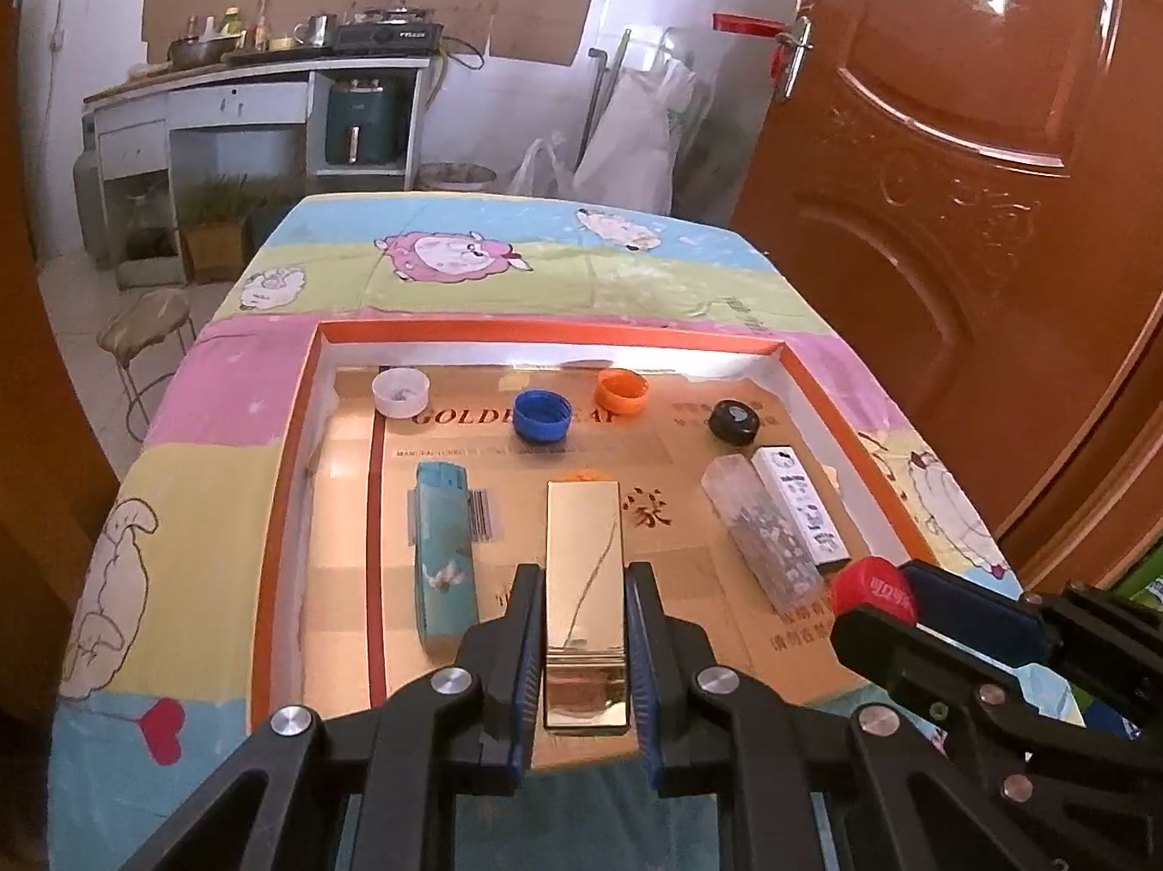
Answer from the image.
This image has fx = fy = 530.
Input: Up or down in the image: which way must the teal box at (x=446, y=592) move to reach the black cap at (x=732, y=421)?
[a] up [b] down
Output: [a]
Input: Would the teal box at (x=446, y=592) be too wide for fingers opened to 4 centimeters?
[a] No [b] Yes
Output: [a]
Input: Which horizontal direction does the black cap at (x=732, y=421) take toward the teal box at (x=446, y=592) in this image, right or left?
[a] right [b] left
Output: [b]
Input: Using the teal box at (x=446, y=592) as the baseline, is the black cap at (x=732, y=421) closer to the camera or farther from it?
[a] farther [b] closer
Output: [a]
